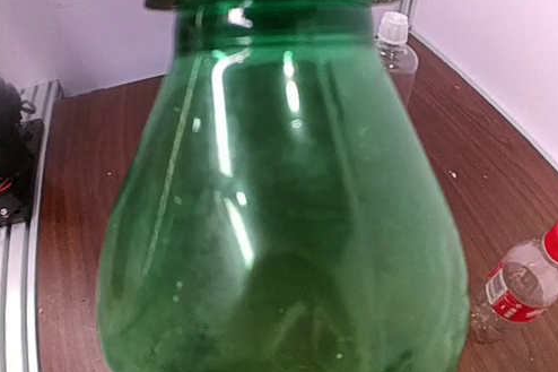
1. Suppose someone nudged the white cap located at [395, 23] closer to the gripper. In the camera's view, would it shift right or left?
Left.
2. If the true camera distance of the short bottle located at [525, 283] were mistakenly recorded as the distance of the bulging green bottle located at [285, 274], would the recorded value for the bulging green bottle located at [285, 274] be too high or too low?
Too high.
3. A hand reaching in from which edge of the photo is more likely to knock the short bottle located at [525, 283], left or right?
Right.
4. Suppose a hand passes sideways just in front of the lens, blocking the bulging green bottle located at [285, 274] earlier than the short bottle located at [525, 283]. From which side, left or right, did it enter?
Left.
5. From the camera's perspective, is 'to the right of the bulging green bottle located at [285, 274]' a wrong description of where the white cap located at [395, 23] is?
No.
6. If the true camera distance of the short bottle located at [525, 283] were mistakenly recorded as the distance of the white cap located at [395, 23], would the recorded value for the white cap located at [395, 23] be too high or too low?
Too low.
